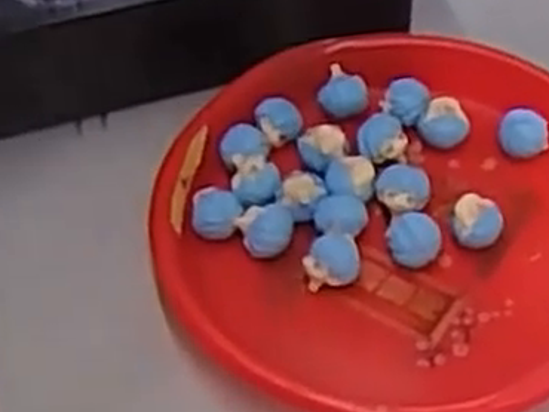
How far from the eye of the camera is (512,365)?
0.520m

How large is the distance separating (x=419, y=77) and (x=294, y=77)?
7.3 cm

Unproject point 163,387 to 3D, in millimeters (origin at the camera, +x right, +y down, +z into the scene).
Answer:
(-53, 88, 546)

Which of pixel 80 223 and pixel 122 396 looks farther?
pixel 80 223

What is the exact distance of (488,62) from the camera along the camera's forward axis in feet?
2.065

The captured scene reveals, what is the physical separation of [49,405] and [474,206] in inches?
9.15

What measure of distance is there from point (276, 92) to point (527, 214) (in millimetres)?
160

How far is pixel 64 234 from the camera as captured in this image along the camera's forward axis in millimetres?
610

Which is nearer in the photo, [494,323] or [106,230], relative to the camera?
[494,323]

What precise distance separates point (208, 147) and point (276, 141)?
0.041 metres

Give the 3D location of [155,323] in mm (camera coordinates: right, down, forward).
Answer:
(-60, 59, 568)

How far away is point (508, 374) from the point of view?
512 mm

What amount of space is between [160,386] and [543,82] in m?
0.269

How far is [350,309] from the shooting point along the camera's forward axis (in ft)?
1.850

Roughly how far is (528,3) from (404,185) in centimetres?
21.2

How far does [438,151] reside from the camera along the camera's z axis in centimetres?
62.0

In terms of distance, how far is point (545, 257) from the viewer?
570 millimetres

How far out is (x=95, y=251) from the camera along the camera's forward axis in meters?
0.602

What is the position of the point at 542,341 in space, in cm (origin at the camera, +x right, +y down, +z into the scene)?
(12.8, 6.5, 52.5)

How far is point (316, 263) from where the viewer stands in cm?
56.1

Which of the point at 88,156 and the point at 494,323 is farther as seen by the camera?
the point at 88,156
